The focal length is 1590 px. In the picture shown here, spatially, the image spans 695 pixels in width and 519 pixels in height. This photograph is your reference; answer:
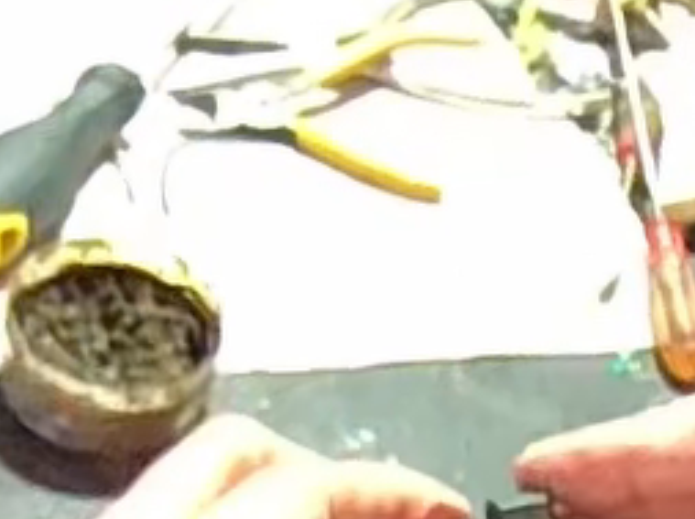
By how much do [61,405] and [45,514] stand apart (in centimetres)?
2.6

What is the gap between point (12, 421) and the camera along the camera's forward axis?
386 mm

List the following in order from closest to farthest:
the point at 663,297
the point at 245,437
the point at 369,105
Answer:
the point at 245,437
the point at 663,297
the point at 369,105

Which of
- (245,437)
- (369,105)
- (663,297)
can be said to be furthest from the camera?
(369,105)

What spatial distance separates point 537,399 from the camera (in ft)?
1.424

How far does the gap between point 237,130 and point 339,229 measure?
0.168 feet

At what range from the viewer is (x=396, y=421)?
42.1 centimetres

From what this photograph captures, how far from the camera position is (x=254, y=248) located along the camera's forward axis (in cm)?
45.7

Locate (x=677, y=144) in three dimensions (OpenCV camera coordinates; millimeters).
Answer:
(105, -37, 513)

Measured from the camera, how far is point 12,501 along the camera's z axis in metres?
0.368

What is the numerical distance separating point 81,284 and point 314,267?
7.6cm

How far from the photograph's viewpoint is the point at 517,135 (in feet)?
1.732

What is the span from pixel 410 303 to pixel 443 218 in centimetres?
4.1

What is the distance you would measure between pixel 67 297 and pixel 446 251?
126 mm

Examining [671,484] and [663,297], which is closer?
[671,484]

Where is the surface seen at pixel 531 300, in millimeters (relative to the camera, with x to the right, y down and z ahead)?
(53, 12, 469)

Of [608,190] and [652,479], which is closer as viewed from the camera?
[652,479]

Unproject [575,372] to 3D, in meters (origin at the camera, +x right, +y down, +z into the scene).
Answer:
(0.063, 0.031, 0.446)

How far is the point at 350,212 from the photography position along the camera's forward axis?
1.576 ft

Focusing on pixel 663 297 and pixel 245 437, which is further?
pixel 663 297

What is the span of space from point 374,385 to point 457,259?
0.204 feet

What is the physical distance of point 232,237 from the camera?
0.459 m

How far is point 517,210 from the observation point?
498 mm
